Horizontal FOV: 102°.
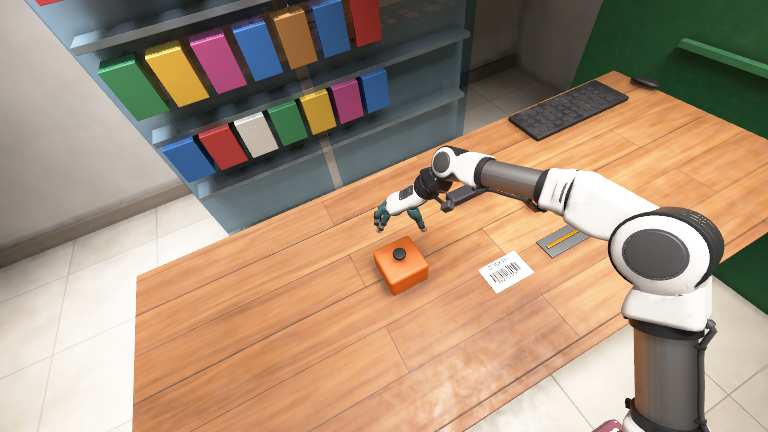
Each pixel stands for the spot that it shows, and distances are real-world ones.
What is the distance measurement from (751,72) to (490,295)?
142.1 centimetres

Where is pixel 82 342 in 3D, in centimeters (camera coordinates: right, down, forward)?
(-180.0, 75.5, 187.4)

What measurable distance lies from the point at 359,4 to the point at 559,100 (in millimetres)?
1028

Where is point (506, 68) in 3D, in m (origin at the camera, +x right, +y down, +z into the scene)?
(1.253, -1.508, 3.211)

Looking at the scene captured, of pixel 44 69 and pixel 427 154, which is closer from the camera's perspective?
pixel 427 154

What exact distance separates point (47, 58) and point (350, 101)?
1.66m

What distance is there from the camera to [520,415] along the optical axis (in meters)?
1.42

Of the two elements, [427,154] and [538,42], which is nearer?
[427,154]

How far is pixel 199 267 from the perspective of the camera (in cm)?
111.4

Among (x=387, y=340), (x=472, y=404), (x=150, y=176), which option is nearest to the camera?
(x=472, y=404)

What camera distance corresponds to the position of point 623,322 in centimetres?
84.8

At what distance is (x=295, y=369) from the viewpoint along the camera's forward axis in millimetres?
866

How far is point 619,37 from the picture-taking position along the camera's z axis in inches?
64.34

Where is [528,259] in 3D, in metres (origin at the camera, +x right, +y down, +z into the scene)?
(0.457, 0.138, 0.993)

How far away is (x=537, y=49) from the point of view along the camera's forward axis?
2.93 metres

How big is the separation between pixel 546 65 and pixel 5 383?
4.48 m

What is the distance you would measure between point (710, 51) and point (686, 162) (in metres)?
0.57

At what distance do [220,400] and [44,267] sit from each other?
97.46 inches

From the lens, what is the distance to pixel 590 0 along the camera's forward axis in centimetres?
234.2

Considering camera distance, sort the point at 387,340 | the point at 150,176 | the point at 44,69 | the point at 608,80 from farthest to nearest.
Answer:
the point at 150,176 > the point at 44,69 > the point at 608,80 > the point at 387,340

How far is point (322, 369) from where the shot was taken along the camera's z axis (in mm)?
858

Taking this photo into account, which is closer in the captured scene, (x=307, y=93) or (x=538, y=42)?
(x=307, y=93)

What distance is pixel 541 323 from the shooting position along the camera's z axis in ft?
2.85
